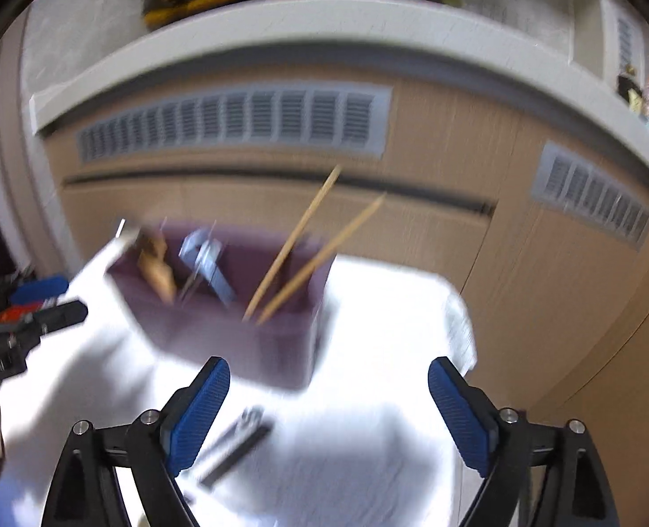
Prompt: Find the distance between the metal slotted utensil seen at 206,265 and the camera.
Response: 21.1 centimeters

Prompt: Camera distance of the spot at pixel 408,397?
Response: 21.8 centimeters

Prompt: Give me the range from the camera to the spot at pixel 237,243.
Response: 22.0 centimeters

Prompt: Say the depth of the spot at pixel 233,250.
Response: 22.4 centimeters

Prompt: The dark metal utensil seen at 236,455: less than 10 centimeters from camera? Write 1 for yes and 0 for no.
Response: 0

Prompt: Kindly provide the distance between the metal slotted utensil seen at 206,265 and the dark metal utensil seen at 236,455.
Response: 15.7 centimeters

